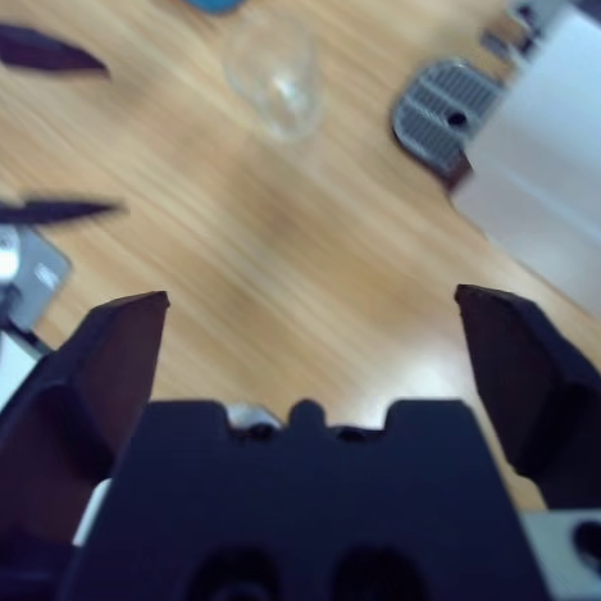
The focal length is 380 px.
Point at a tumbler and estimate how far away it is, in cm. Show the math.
Location: (277, 74)
Endpoints: (242, 23), (313, 117)
Size in the image = √((313 - 242)² + (117 - 23)²) = 118 px
True size ≈ 11.5 cm
Distance = focal length · true size / size in the image = 380 · 11.5 / 118 = 37.0 cm
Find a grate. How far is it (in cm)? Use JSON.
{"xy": [446, 110], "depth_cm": 33.4}
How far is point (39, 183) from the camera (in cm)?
42.9
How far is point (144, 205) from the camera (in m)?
0.411
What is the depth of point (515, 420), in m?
0.087
